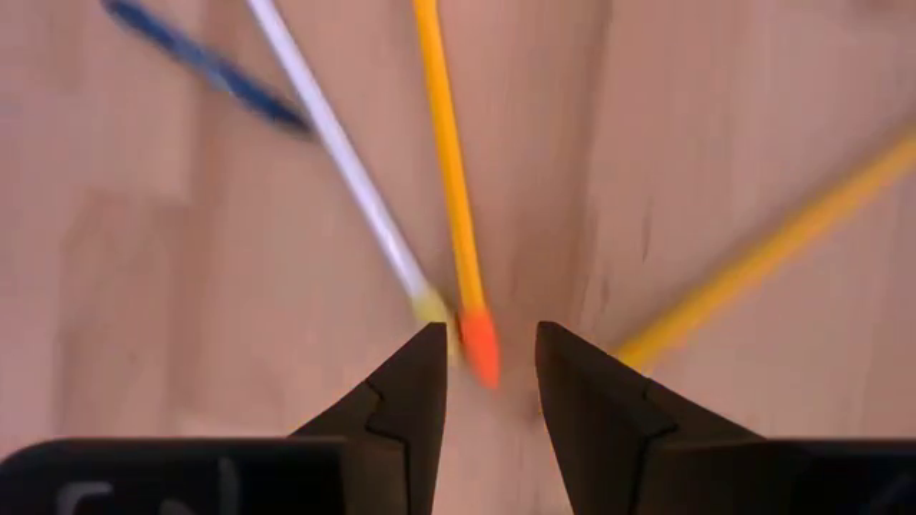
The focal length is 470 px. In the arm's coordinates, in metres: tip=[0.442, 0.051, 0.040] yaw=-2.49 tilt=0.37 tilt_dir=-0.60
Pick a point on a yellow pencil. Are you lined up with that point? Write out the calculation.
Yellow pencil: at (478, 331)
Going straight down, the gripper lands at: (502, 314)
Gap right in the picture ~ -0.007 m
Gap up in the picture ~ -0.005 m
Picture right, in the arm's axes = (cos(yaw), sin(yaw)) = (cos(-2.49), sin(-2.49)) = (-0.795, -0.606)
Picture up, in the arm's axes = (-sin(yaw), cos(yaw)) = (0.606, -0.795)
Move = gap right * picture right + gap up * picture up = -0.007 * (-0.795, -0.606) + (-0.005) * (0.606, -0.795) = (0.003, 0.008) m
Goal = tip + move = (0.442, 0.051) + (0.003, 0.008) = (0.445, 0.059) m
Length of the move = sqrt(0.003**2 + 0.008**2) = 0.009 m
Lined up (within 0.02 m)? 0.009 < 0.02, so yes
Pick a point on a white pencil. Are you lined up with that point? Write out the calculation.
White pencil: at (427, 302)
Going straight down, the gripper lands at: (502, 314)
Gap right in the picture ~ -0.024 m
Gap up in the picture ~ 0.005 m
Picture right, in the arm's axes = (cos(yaw), sin(yaw)) = (cos(-2.49), sin(-2.49)) = (-0.795, -0.606)
Picture up, in the arm's axes = (-sin(yaw), cos(yaw)) = (0.606, -0.795)
Move = gap right * picture right + gap up * picture up = -0.024 * (-0.795, -0.606) + 0.005 * (0.606, -0.795) = (0.022, 0.011) m
Goal = tip + move = (0.442, 0.051) + (0.022, 0.011) = (0.464, 0.062) m
Length of the move = sqrt(0.022**2 + 0.011**2) = 0.025 m
Lined up (within 0.02 m)? 0.025 >= 0.02, so no
